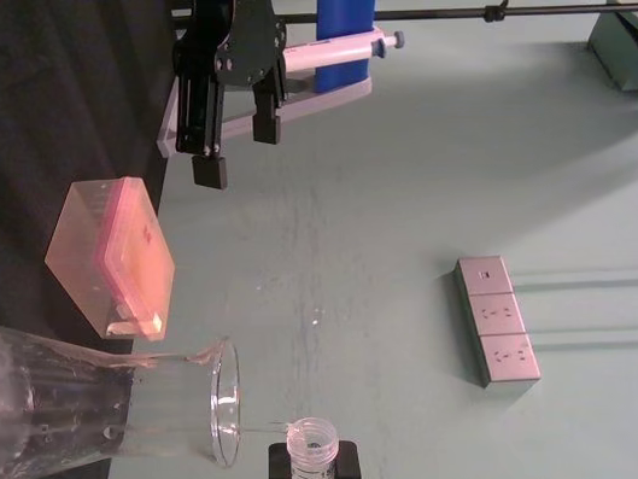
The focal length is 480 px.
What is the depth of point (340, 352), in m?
0.846
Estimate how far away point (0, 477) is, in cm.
15.0
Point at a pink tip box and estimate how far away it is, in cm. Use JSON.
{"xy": [109, 258], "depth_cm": 32.6}
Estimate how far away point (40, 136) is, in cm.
31.9
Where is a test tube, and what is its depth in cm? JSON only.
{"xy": [312, 439], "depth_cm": 15.3}
